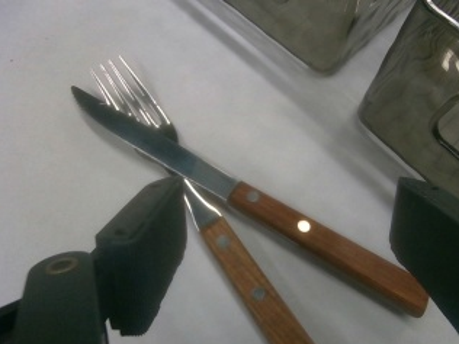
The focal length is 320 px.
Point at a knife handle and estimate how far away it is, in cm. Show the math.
Location: (385, 277)
Edges: (235, 187), (426, 304)
Size in the image = sqrt((426 - 235)^2 + (304 - 187)^2) = 224 px
Real size ≈ 9.6 cm
Distance from the camera = focal length * real size / size in the image = 320 * 9.6 / 224 = 13.7 cm
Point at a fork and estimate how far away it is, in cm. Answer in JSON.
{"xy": [130, 99], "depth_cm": 18.0}
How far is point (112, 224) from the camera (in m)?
0.07
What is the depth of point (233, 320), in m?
0.14
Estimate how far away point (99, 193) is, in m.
0.16
